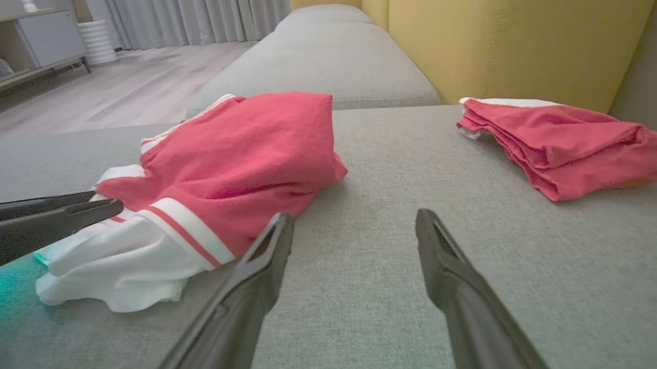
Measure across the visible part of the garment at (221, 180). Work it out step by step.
Actual size ≈ 22.8 cm
Edge pixels: (38, 298), (332, 110)
Size in the image = sqrt((332 - 38)^2 + (298 - 110)^2) = 349 px
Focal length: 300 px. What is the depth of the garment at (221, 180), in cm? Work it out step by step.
Depth = focal length * actual size / size in the image = 300 * 22.8 / 349 = 19.6 cm
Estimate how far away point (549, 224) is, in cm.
23.2
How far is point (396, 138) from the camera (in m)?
0.350
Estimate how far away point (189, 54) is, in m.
2.880
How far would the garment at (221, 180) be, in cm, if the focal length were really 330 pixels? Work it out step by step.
Depth = focal length * actual size / size in the image = 330 * 22.8 / 349 = 21.6 cm
